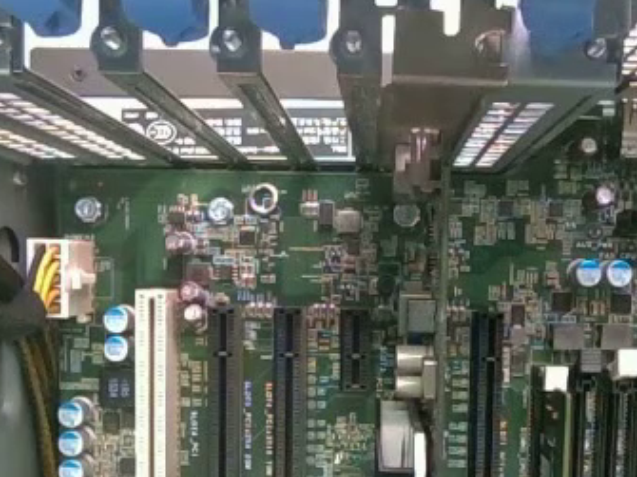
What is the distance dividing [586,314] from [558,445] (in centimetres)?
4.2

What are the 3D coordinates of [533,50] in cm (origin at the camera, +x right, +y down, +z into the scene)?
(3.6, -3.1, 12.5)

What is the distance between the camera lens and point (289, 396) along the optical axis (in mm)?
233

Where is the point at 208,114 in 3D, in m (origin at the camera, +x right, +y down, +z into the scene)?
(-0.024, -0.027, 0.170)

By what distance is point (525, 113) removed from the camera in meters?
0.148

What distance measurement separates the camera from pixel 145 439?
22.7 centimetres

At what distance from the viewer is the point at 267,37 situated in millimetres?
129

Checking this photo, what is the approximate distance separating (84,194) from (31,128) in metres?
0.059

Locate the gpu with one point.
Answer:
[402,476]

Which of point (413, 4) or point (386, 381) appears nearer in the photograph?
point (413, 4)

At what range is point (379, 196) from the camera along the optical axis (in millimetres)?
237

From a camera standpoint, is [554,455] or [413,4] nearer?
[413,4]

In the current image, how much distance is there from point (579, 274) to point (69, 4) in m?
0.159

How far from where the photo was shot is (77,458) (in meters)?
0.233

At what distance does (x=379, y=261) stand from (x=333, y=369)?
37 mm

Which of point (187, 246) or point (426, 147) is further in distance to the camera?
point (187, 246)

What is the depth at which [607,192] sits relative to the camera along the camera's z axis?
21.9 centimetres

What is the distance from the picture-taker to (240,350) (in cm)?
23.5
